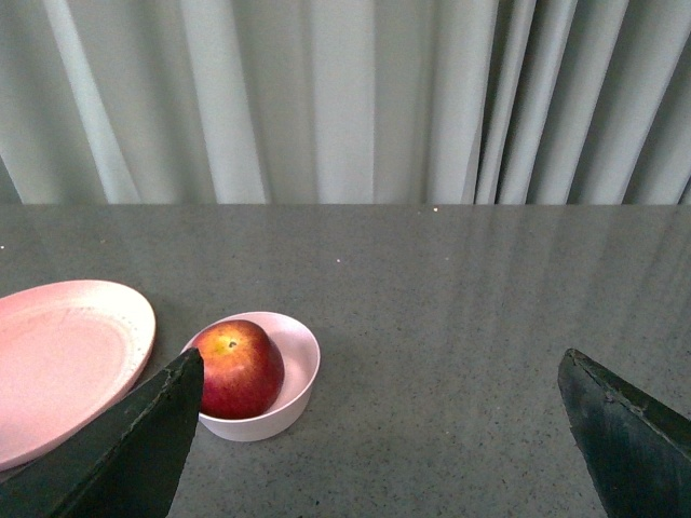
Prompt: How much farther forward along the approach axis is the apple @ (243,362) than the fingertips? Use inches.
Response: 6.8 in or so.

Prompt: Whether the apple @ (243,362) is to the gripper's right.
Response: no

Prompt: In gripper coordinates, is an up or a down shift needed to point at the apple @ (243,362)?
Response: Shift down.

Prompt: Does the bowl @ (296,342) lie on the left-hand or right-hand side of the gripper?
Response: Looks like left.

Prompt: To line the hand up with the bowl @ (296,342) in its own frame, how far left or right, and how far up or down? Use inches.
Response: It's 2.2 in left and 7.7 in down.

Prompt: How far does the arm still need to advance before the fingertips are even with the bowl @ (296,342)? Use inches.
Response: 9.3 in along the approach axis.

